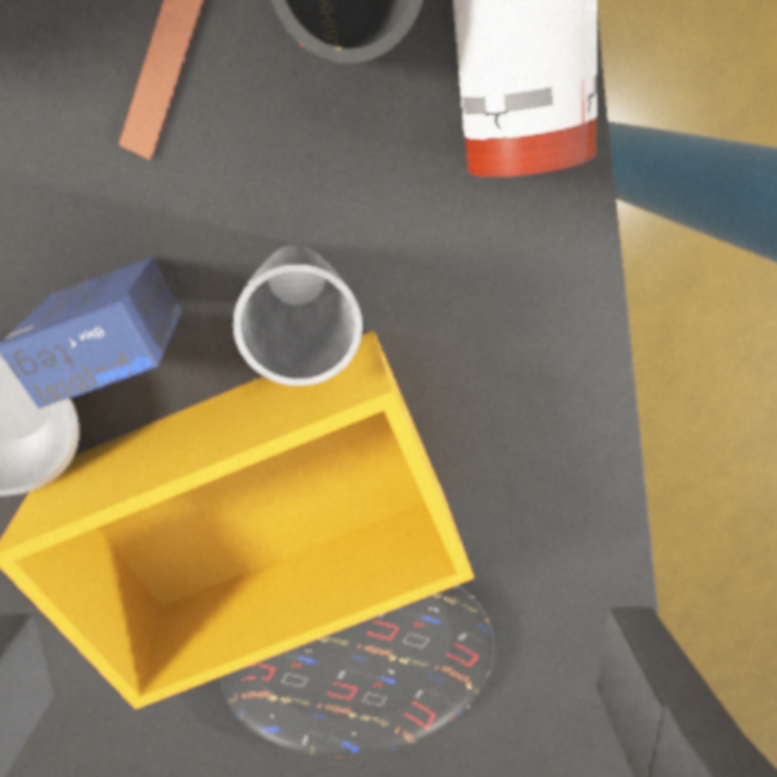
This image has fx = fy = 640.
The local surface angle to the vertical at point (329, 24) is 90°.
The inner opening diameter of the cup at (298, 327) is 4.6cm.
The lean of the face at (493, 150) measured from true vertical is 38°.
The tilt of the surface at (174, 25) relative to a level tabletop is 0°.
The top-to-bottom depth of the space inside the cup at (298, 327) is 7.0cm.
